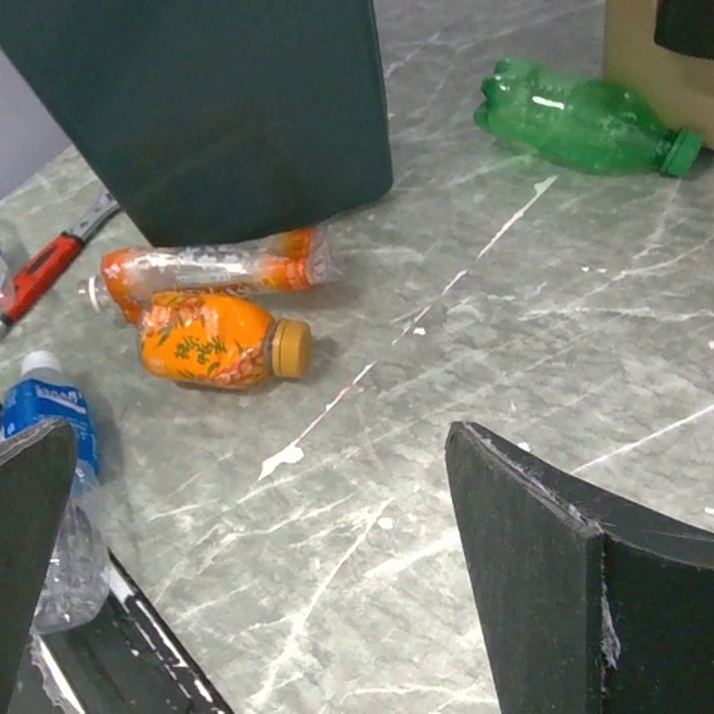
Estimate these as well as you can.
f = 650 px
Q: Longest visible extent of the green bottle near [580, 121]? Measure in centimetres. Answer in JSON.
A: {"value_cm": 15.6}
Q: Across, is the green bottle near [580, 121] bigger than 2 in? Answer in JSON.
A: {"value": true}
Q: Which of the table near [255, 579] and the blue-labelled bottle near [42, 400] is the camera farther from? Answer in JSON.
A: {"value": "blue-labelled bottle"}
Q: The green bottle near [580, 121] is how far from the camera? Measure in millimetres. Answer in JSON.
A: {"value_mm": 472}
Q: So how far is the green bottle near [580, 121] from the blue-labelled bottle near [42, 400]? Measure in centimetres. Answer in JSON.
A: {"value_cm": 43.7}
